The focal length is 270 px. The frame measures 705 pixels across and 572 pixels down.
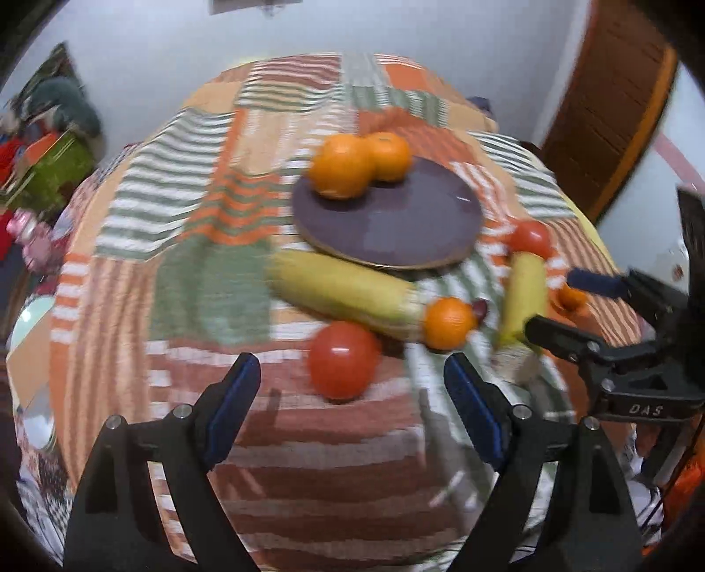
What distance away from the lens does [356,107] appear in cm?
39.4

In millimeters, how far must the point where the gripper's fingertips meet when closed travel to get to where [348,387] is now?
22

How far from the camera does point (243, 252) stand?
21.8cm

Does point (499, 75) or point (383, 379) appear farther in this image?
point (499, 75)

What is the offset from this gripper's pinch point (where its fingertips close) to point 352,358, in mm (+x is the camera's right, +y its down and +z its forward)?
(0, 4, 7)

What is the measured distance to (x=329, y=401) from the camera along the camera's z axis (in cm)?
15.0

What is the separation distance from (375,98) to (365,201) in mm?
314

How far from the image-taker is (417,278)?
0.21m

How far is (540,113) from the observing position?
1417 millimetres

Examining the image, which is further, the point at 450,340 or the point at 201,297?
the point at 201,297

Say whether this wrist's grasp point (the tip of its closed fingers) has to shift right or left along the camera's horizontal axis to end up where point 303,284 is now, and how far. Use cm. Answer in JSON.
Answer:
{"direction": "left", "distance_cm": 3.0}

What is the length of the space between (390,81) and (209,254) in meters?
0.53

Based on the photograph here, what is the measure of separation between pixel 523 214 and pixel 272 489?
368 mm

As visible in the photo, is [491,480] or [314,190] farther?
[314,190]

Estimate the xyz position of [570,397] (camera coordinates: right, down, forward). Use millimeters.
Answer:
(151, 79, 130)

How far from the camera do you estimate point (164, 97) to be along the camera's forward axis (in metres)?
0.82

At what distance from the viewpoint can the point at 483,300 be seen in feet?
0.60

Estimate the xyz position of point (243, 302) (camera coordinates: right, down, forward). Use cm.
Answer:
(-8.2, 1.4, 19.0)

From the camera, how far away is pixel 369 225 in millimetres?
240

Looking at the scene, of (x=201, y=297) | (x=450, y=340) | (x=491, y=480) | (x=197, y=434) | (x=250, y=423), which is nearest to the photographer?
(x=197, y=434)

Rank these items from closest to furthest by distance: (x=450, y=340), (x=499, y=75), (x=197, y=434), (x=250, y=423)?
(x=197, y=434) → (x=250, y=423) → (x=450, y=340) → (x=499, y=75)

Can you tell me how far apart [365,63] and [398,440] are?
0.74 metres

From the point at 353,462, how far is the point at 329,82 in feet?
2.01

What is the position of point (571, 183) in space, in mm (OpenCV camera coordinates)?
(1594, -734, 1393)

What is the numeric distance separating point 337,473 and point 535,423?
0.10 meters

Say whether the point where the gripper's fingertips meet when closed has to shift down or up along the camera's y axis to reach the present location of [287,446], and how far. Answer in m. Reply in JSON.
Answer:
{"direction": "down", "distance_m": 0.057}

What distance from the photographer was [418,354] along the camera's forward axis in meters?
0.17
